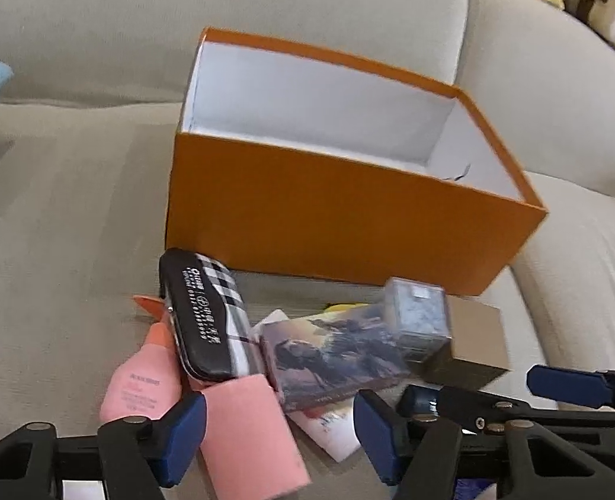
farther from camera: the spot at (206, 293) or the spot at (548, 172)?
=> the spot at (548, 172)
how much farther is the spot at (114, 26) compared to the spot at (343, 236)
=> 11.4cm
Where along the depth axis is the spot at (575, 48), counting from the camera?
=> 58.6cm
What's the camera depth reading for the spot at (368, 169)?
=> 27.7cm
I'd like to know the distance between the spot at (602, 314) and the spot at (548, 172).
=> 31.8cm
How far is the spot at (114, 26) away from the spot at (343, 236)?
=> 36.4cm
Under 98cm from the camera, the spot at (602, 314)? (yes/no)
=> yes
